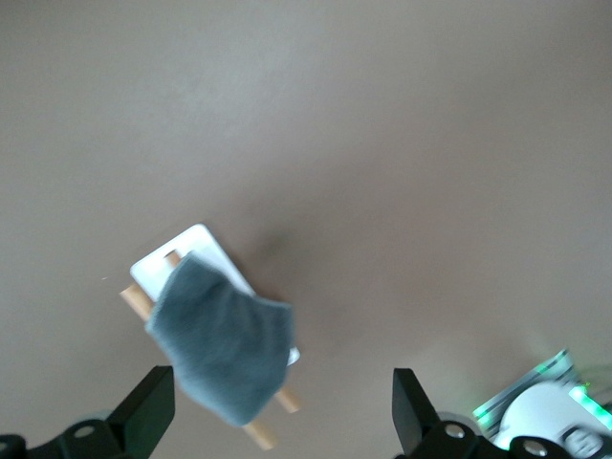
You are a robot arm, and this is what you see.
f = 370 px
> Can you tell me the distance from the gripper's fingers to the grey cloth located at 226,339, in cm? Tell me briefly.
About 24.5 centimeters.
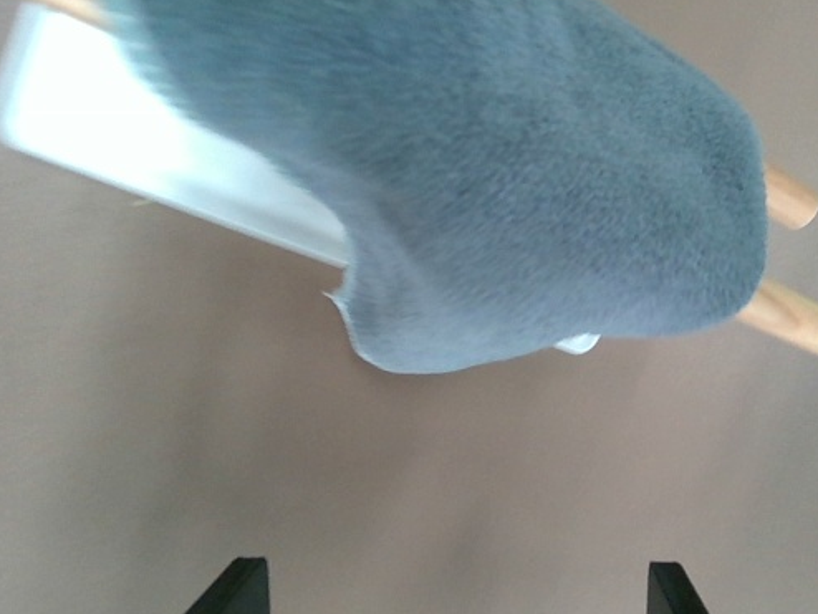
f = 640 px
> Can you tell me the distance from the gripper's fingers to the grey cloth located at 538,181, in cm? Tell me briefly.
About 10.0 centimeters.
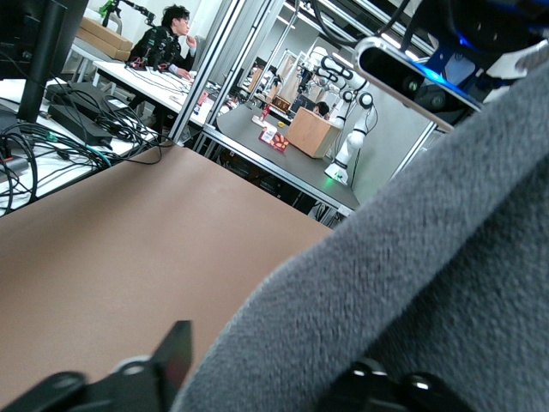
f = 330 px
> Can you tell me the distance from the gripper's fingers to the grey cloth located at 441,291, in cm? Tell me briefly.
About 8.8 centimeters.
